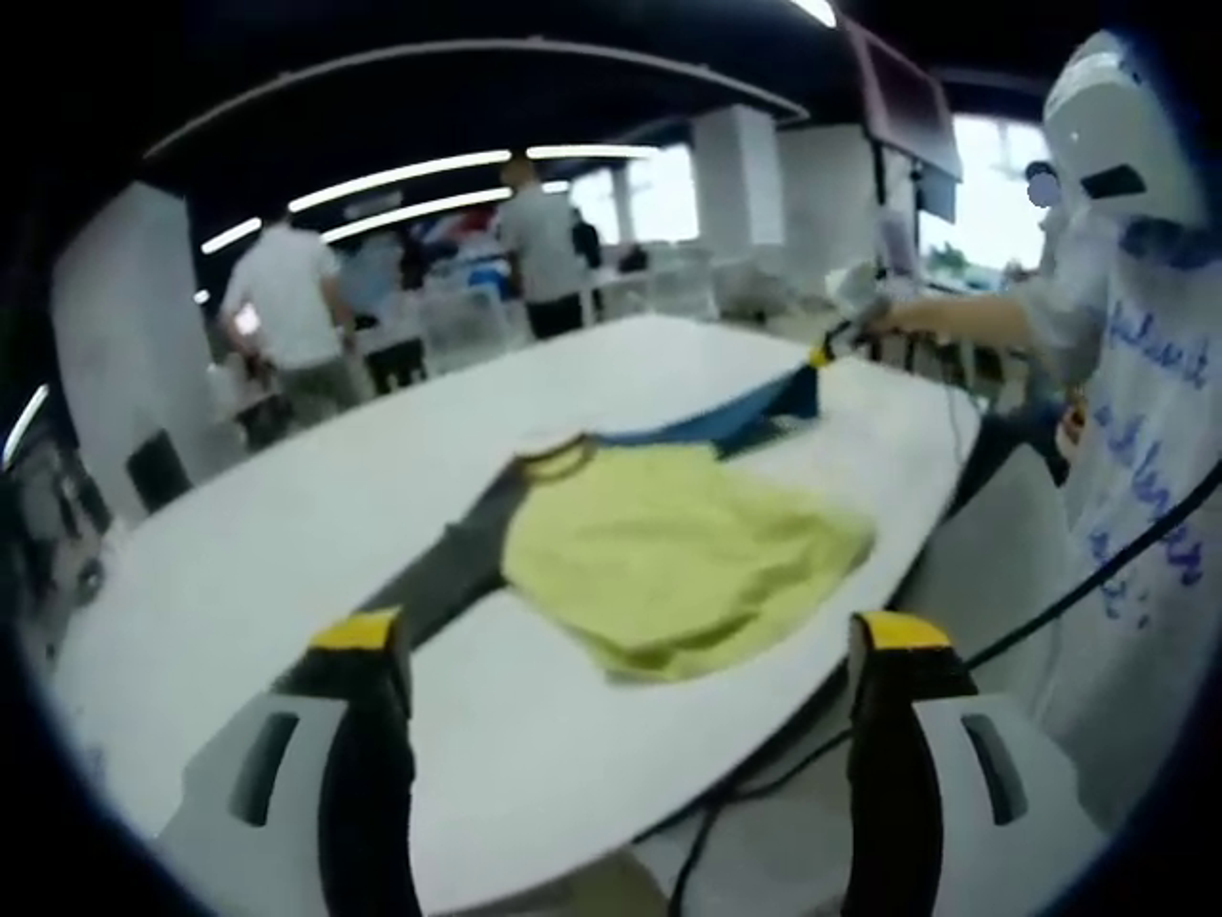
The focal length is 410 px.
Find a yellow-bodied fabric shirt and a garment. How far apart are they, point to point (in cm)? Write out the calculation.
Yellow-bodied fabric shirt: pixel (680, 562), depth: about 38.9 cm
Garment: pixel (554, 319), depth: about 214.9 cm
Difference in the image plane: about 94.1 cm
Depth difference = 214.9 - 38.9 = 176.0 cm
Distance = sqrt(difference in the image plane^2 + depth difference^2) = sqrt(94.1^2 + 176.0^2) = 199.6 cm
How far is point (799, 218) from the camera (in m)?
4.170
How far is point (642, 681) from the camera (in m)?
0.289
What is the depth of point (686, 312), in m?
2.587
